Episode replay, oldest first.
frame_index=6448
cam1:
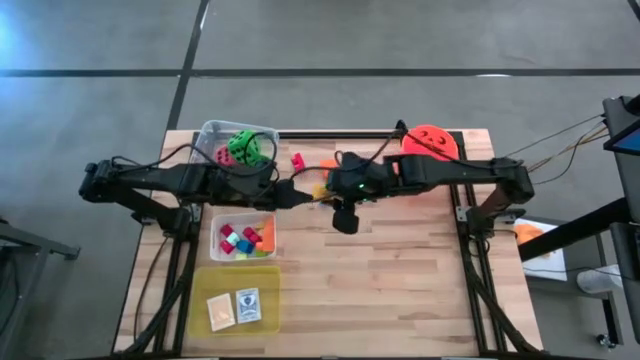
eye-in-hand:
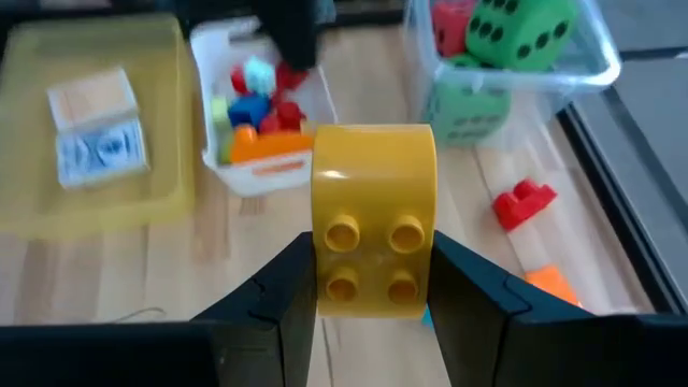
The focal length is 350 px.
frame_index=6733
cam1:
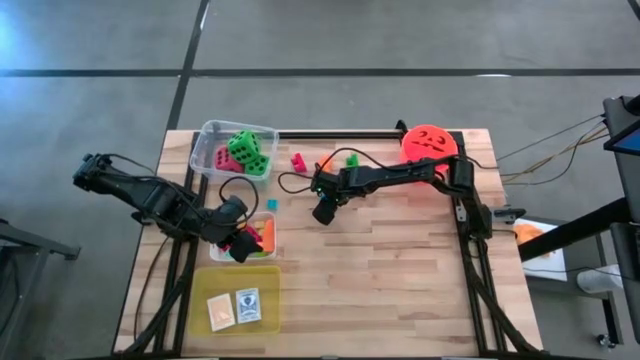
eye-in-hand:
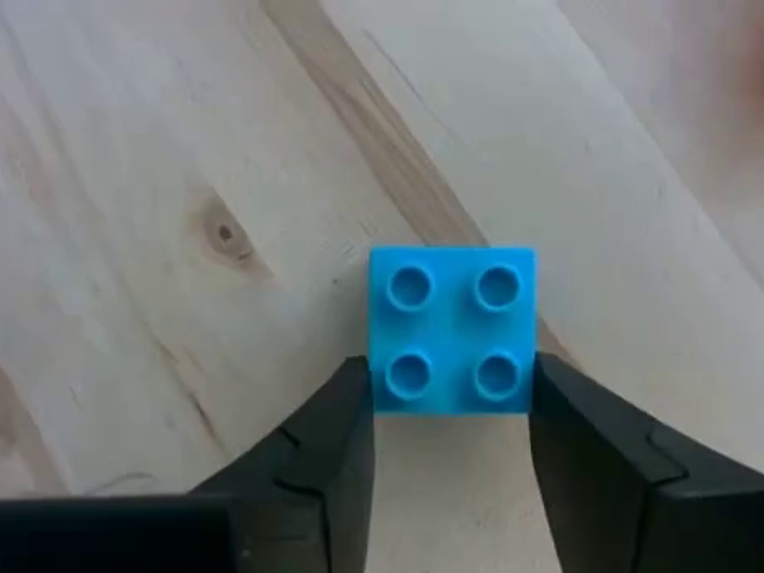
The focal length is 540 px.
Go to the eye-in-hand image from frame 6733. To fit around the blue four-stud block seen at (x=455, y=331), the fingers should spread 31 mm.
